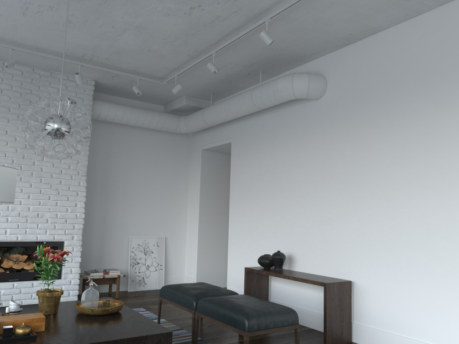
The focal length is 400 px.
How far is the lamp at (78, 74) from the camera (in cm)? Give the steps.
Edge pixels: (79, 65), (82, 84)
Actual size ≈ 25.2 cm
Size in the image = √((82 − 79)² + (84 − 65)²) = 19 px
Depth = focal length × actual size ÷ size in the image = 400 × 25.2 ÷ 19 = 530.5 cm
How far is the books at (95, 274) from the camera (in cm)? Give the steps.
Edge pixels: (86, 273), (103, 273)
Actual size ≈ 25.7 cm
Size in the image = 103 − 86 = 17 px
Depth = focal length × actual size ÷ size in the image = 400 × 25.7 ÷ 17 = 604.7 cm
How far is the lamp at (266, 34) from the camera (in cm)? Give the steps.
Edge pixels: (265, 21), (271, 44)
Actual size ≈ 22.7 cm
Size in the image = √((271 − 265)² + (44 − 21)²) = 24 px
Depth = focal length × actual size ÷ size in the image = 400 × 22.7 ÷ 24 = 378.3 cm
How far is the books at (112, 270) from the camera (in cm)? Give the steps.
Edge pixels: (103, 270), (119, 270)
Actual size ≈ 25.3 cm
Size in the image = 119 − 103 = 16 px
Depth = focal length × actual size ÷ size in the image = 400 × 25.3 ÷ 16 = 632.5 cm
